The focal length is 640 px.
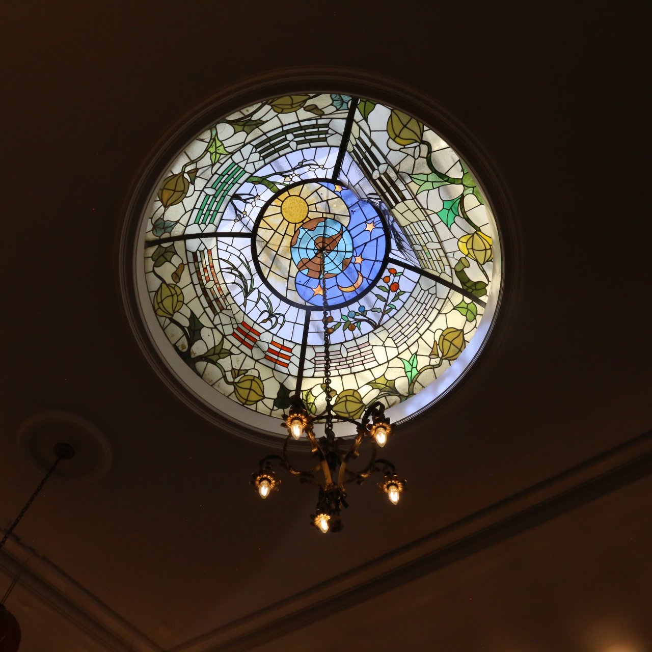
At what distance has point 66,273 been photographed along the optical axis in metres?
4.95

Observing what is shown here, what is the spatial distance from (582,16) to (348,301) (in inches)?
120

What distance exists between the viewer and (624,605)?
5.26 m

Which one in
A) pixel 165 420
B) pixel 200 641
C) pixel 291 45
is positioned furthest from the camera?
pixel 200 641

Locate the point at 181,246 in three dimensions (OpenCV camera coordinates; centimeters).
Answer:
(-129, -71, 570)

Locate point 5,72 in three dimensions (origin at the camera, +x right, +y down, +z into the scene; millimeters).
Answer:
(-2115, -1671, 4207)

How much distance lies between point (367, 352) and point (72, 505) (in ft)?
10.1

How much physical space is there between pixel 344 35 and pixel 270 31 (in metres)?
0.49

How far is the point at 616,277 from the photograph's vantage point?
486 cm

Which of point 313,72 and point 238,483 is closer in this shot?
point 313,72

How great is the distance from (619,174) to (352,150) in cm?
218

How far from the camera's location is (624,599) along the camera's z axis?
17.3ft

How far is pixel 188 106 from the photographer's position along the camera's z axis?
14.9ft

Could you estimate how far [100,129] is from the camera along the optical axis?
4484mm

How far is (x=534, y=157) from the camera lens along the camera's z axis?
4570 millimetres

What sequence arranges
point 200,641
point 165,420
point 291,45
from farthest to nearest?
point 200,641 > point 165,420 > point 291,45

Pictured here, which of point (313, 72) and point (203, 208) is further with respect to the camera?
point (203, 208)

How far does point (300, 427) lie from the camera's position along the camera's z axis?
409 centimetres

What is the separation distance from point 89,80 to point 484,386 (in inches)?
149

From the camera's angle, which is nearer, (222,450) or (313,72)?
(313,72)

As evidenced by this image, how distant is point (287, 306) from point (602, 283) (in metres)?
2.80

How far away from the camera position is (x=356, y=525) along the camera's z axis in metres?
6.01

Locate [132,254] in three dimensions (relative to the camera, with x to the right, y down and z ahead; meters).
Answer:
(-1.50, -0.56, 4.96)
